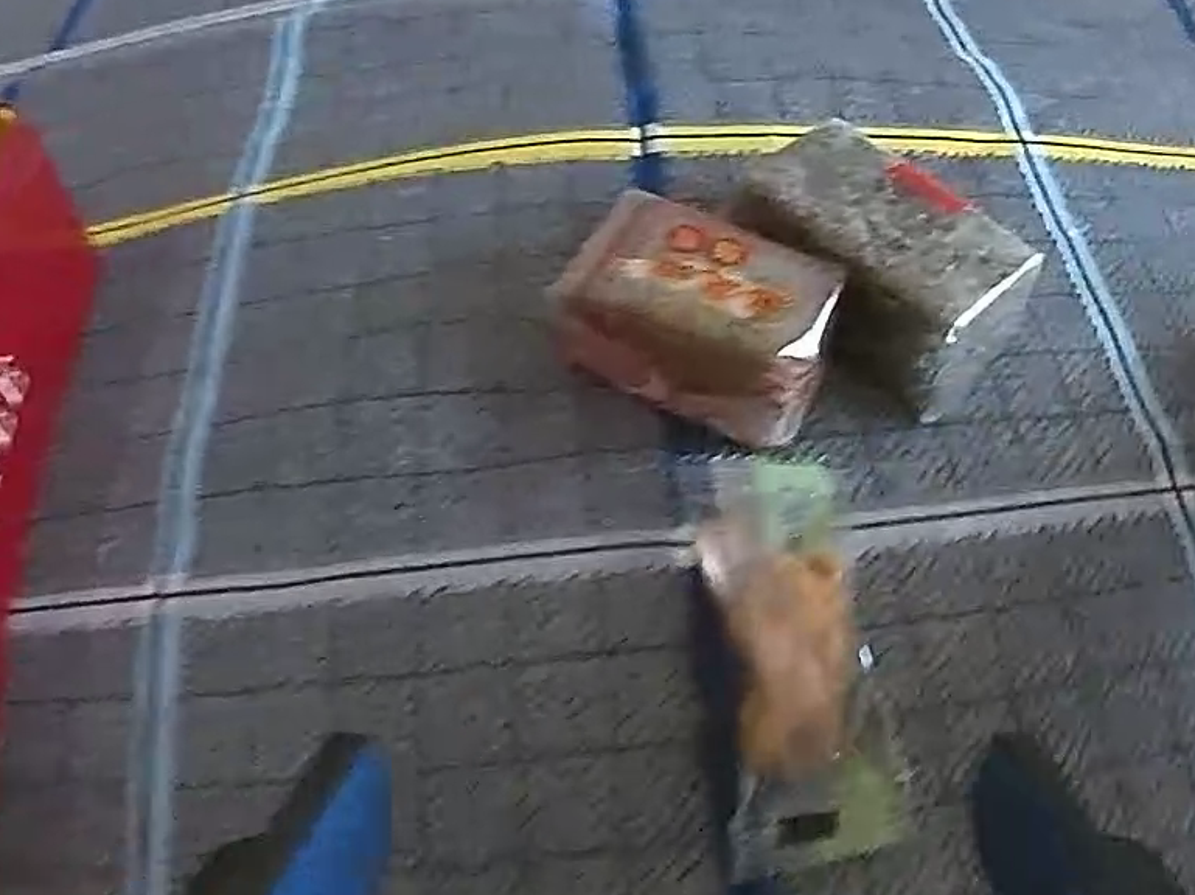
Q: A crop window starts centred on the image; to bring it closer to the grey seed packet seen at (891, 249), should it slide left or right? Return JSON.
A: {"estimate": "right"}
Q: If the pink-orange packet seen at (690, 308) slides left in the image, does the sideways gap between it and the grey seed packet seen at (891, 249) get smaller? Return JSON.
A: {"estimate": "no"}
